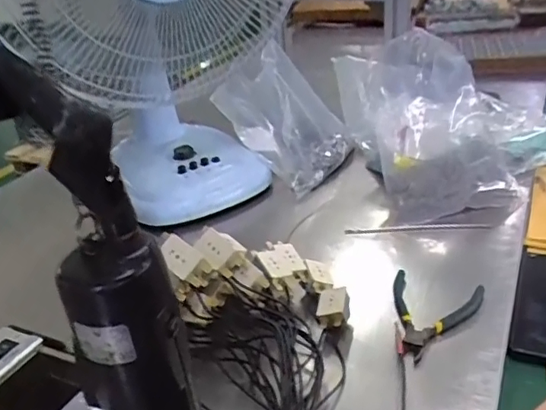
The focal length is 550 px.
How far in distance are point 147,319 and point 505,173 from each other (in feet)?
2.183

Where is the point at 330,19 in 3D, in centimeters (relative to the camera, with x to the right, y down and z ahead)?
(14.7, -47.1, 139.9)

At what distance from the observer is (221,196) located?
75.1 cm

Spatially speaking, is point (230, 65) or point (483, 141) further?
point (230, 65)

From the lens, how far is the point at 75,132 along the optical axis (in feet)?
0.537

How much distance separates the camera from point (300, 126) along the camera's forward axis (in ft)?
2.903

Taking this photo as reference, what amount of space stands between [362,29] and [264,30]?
683 mm

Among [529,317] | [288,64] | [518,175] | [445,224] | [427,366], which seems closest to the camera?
[427,366]

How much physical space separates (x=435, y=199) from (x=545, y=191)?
174 mm

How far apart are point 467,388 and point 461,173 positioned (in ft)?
1.077

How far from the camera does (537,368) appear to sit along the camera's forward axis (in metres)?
0.514

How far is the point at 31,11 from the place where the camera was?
2.124 ft

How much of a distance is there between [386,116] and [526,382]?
0.409 metres

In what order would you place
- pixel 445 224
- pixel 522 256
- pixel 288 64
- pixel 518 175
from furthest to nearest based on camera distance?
pixel 288 64 → pixel 518 175 → pixel 445 224 → pixel 522 256

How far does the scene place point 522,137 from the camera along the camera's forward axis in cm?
83.1

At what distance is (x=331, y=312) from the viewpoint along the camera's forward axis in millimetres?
531

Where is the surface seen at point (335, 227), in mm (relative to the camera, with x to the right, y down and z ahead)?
(82, 29, 722)

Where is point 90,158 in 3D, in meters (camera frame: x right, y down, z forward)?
(-0.056, -0.014, 0.168)

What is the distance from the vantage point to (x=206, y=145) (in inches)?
34.39

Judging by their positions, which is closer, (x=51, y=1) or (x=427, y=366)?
(x=427, y=366)

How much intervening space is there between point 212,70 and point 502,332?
553 mm

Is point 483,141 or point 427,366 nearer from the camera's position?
point 427,366

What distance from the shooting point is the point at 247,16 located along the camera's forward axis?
72.5 centimetres
